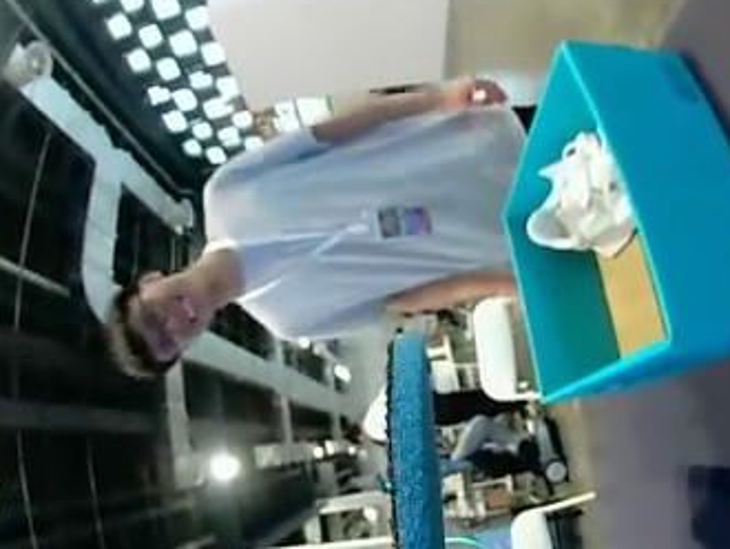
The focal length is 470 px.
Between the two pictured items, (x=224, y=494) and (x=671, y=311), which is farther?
(x=224, y=494)

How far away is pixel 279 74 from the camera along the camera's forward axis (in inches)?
218.12

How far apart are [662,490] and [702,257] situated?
1.293ft

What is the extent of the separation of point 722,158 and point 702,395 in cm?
26.2

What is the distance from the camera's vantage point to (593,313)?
633 mm

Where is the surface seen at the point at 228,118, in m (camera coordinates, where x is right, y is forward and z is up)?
(-2.055, 6.550, 2.406)

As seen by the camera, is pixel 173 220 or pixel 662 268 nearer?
pixel 662 268

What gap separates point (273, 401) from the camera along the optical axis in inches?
280.89

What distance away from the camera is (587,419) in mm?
760

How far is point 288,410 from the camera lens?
7.06 meters

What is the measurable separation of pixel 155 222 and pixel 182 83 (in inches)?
78.88

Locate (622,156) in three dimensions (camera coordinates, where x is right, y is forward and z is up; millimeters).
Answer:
(193, 318, 103)

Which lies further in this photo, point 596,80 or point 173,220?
point 173,220

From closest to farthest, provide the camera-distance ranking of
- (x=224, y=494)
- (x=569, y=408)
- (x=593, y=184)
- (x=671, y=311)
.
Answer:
(x=671, y=311)
(x=593, y=184)
(x=569, y=408)
(x=224, y=494)

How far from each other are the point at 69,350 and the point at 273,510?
4032mm

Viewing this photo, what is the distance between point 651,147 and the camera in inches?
12.62

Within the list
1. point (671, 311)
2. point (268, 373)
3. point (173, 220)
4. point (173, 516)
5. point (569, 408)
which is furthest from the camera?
point (268, 373)

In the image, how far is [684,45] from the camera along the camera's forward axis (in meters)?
0.36

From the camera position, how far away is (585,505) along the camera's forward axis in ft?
8.59

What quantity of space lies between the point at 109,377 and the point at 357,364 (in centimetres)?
362.9

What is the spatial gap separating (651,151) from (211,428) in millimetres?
6657

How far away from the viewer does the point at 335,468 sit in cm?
680.4

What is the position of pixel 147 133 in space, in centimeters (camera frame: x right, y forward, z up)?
(-320.7, 615.8, 221.5)
